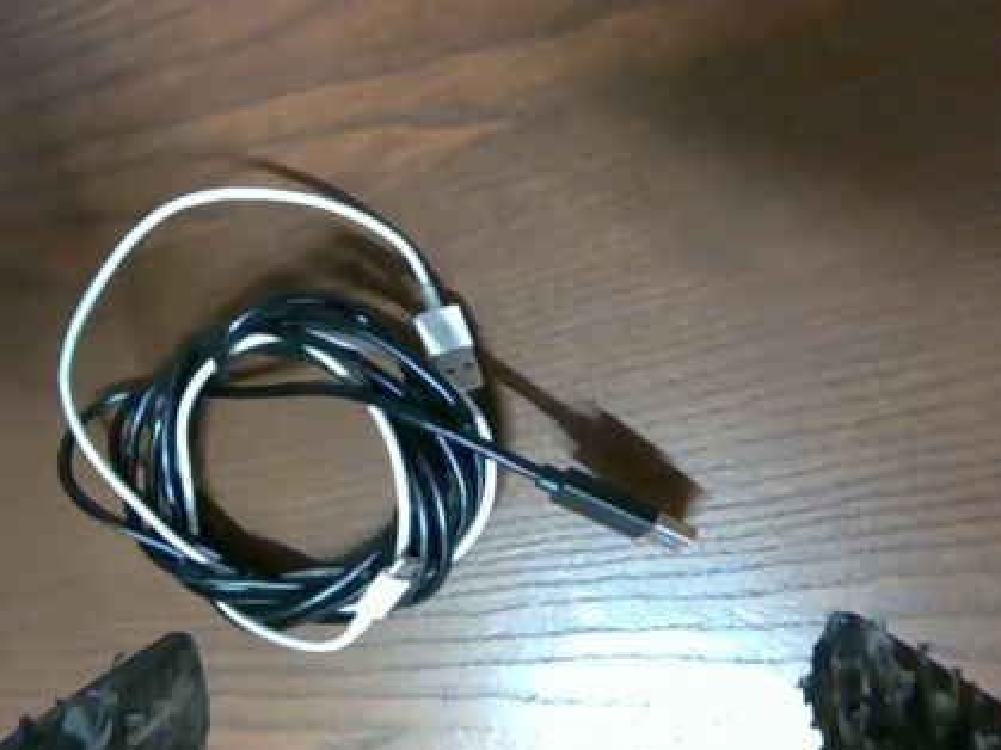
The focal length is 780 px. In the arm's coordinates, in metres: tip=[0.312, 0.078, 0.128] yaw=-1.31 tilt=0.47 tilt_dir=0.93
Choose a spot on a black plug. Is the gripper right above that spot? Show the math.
Black plug: at (653, 512)
Going straight down, the gripper lands at: (627, 527)
Gap right in the picture: about 0.007 m
Gap up in the picture: about 0.004 m
Picture right, in the arm's axes = (cos(yaw), sin(yaw)) = (cos(-1.31), sin(-1.31)) = (0.258, -0.966)
Picture up, in the arm's axes = (-sin(yaw), cos(yaw)) = (0.966, 0.258)
Move = gap right * picture right + gap up * picture up = 0.007 * (0.258, -0.966) + 0.004 * (0.966, 0.258) = (0.006, -0.006) m
New position = tip + move = (0.312, 0.078) + (0.006, -0.006) = (0.318, 0.072) m
Distance to move = sqrt(0.006^2 + (-0.006)^2) = 0.008 m
Lined up (within 0.02 m)? 0.008 < 0.02, so yes
